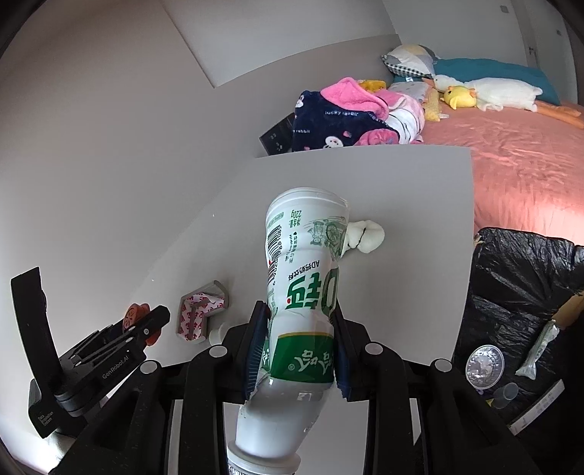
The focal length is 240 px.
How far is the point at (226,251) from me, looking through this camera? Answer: 34.2 cm
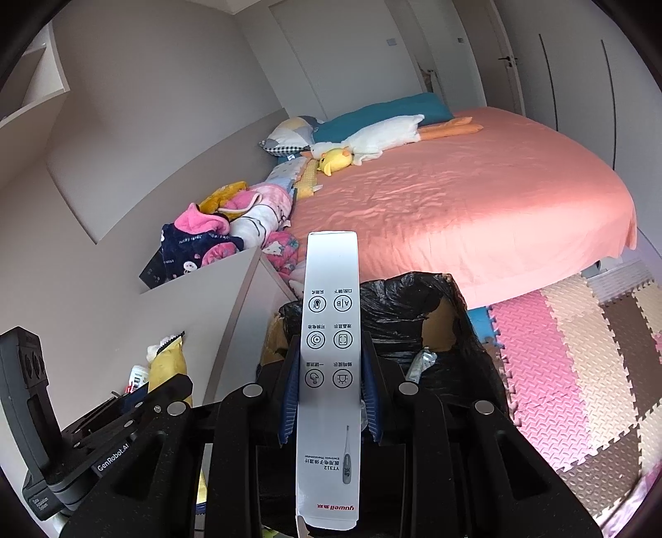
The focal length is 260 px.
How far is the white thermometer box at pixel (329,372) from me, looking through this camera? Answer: 10.2 cm
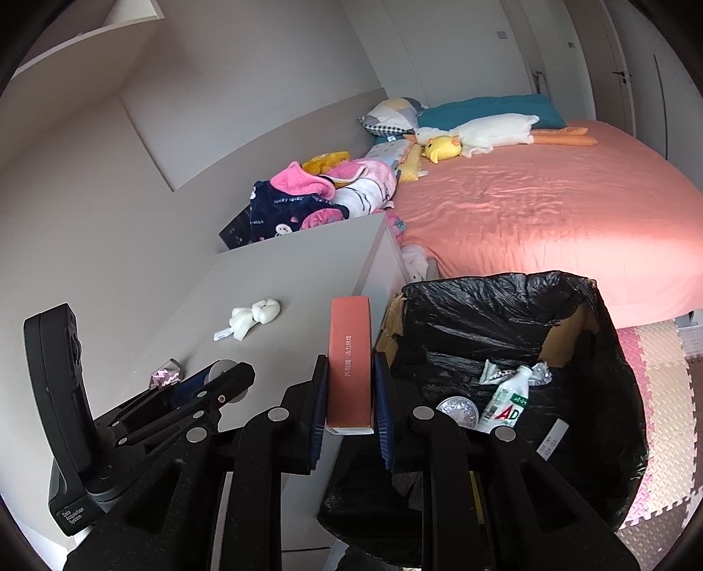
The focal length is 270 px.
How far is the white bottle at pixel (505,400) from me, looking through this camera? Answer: 37.6 cm
